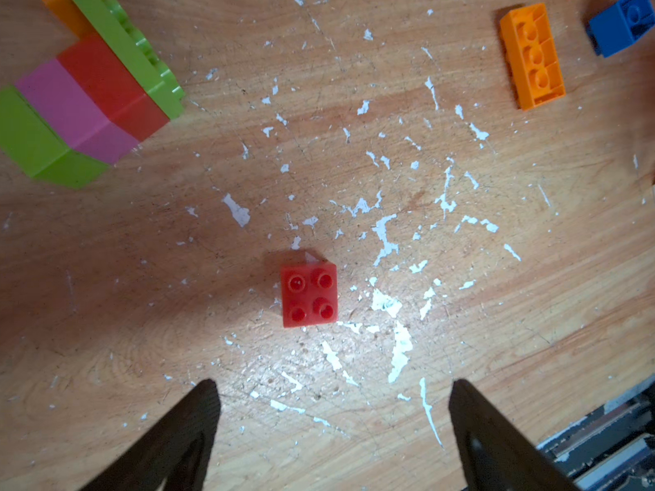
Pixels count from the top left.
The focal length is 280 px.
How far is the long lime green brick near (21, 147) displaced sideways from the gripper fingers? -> Left by 12.9 cm.
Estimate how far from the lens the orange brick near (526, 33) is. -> 20.2 cm.
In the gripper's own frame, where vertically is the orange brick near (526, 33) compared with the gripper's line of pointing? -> Up by 12.3 cm.
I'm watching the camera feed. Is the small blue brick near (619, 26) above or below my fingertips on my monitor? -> Above.
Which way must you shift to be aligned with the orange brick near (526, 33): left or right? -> Right.
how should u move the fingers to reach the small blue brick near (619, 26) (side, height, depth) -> Right by 21.6 cm, up by 12.8 cm, forward by 18.9 cm.
